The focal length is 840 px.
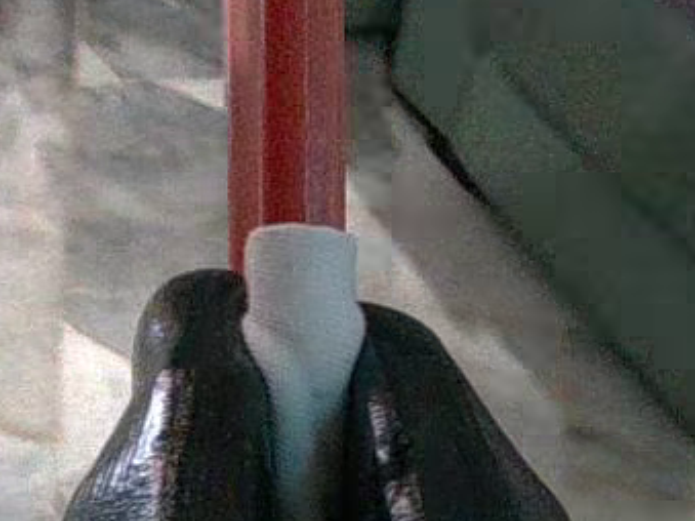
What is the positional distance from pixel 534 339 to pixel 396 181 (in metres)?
0.29

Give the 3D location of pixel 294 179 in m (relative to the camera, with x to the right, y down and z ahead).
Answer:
(-0.006, -0.009, 0.087)

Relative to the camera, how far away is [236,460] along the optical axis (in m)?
0.06

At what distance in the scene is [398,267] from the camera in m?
1.08

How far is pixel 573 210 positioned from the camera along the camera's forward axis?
3.385 ft

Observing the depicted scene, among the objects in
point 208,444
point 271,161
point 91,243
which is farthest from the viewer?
point 91,243

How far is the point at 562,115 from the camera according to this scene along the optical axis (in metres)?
0.99

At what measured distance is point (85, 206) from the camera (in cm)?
97.6

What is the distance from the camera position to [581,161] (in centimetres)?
99.0

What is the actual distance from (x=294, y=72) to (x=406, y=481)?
45mm

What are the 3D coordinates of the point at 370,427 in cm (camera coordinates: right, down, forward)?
(0.2, 1.4, 7.0)

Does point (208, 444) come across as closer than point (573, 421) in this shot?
Yes

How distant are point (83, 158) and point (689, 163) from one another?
69.6 cm

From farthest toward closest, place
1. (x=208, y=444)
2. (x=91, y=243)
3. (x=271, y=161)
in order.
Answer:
(x=91, y=243) > (x=271, y=161) > (x=208, y=444)

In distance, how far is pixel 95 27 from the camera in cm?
121.2

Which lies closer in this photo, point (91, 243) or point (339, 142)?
point (339, 142)

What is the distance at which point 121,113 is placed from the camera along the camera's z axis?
1.11 metres

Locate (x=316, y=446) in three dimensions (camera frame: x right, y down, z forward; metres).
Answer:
(-0.003, 0.017, 0.075)

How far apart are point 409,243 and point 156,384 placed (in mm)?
1054

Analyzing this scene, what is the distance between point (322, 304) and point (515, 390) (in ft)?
3.14

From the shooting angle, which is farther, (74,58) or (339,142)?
(74,58)

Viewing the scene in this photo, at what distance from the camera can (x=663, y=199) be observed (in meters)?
0.92

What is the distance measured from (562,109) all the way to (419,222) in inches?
9.97
